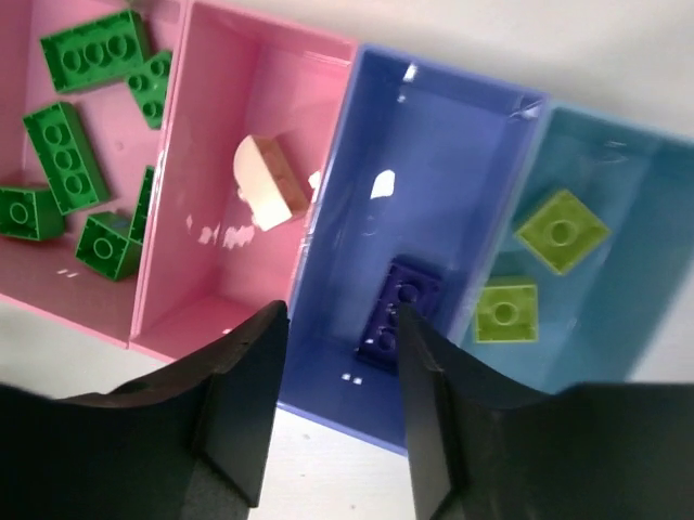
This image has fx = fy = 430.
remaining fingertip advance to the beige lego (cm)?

8.8 centimetres.

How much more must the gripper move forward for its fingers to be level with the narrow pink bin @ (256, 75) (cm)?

15.1 centimetres.

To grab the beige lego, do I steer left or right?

Left.

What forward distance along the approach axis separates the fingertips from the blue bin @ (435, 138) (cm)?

11.7 centimetres.

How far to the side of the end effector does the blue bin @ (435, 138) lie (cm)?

4.8 centimetres to the right.

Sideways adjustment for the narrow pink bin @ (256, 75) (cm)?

5.2 centimetres to the left.

